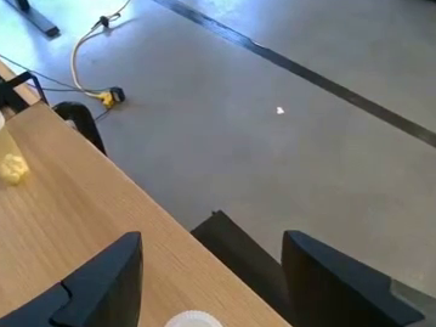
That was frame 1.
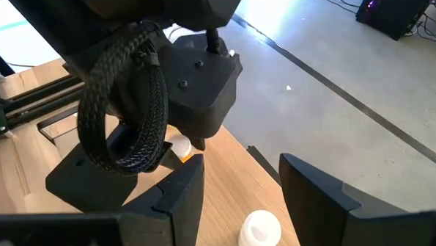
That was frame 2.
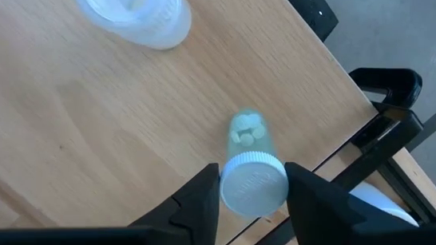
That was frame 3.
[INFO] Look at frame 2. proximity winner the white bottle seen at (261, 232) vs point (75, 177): point (75, 177)
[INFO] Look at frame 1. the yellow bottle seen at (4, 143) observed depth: 0.275 meters
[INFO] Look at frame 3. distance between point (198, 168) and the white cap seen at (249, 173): 0.077 meters
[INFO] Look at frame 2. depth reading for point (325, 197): 0.067 meters
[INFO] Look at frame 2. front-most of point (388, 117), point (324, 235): point (324, 235)
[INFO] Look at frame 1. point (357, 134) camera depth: 1.732 meters
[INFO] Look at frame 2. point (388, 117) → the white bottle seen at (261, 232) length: 1.851 meters
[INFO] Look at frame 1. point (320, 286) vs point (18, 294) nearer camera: point (320, 286)
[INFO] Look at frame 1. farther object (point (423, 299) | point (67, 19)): point (67, 19)
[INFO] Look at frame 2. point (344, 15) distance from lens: 2.444 meters
